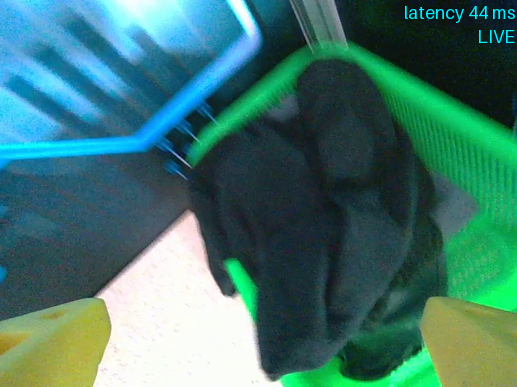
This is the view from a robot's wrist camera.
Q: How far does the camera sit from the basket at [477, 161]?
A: I'd say 27.9 centimeters.
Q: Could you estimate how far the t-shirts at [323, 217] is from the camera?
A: The t-shirts at [323, 217] sits about 25.0 centimeters away.
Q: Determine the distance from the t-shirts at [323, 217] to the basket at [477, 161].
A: Looks like 15.4 centimeters.
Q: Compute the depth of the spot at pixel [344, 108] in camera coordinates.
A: About 30.7 centimeters from the camera.
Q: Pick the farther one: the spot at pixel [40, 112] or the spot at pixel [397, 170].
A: The spot at pixel [40, 112] is further away.
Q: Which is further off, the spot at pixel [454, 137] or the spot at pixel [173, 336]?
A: The spot at pixel [173, 336] is further.
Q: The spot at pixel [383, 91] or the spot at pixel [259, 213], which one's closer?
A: The spot at pixel [259, 213], it seems.
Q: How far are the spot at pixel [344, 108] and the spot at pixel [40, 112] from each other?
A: It's about 32.0 centimeters.
